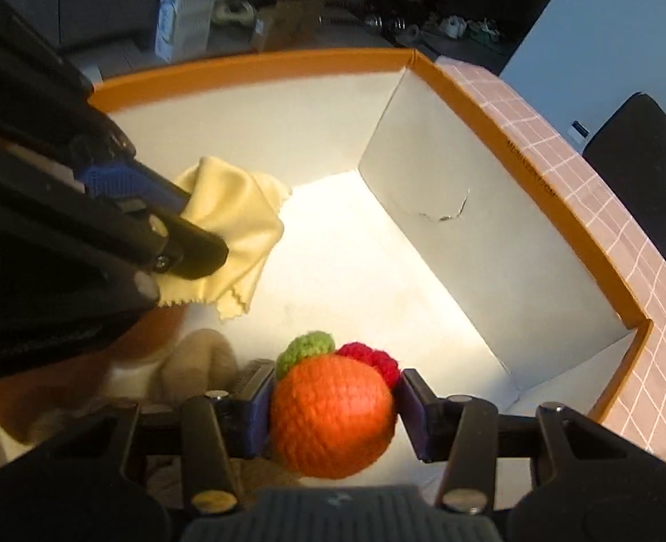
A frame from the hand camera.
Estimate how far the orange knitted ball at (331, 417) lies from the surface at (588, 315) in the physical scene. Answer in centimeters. About 16.8 cm, straight-line.
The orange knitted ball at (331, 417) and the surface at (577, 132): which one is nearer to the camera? Pretty sure it's the orange knitted ball at (331, 417).
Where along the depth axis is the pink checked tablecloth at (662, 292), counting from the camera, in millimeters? Around 416 mm.
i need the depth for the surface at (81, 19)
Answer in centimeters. Close to 110.5 cm.
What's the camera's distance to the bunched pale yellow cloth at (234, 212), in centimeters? Estimated at 14.9 cm.
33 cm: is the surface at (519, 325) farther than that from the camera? No
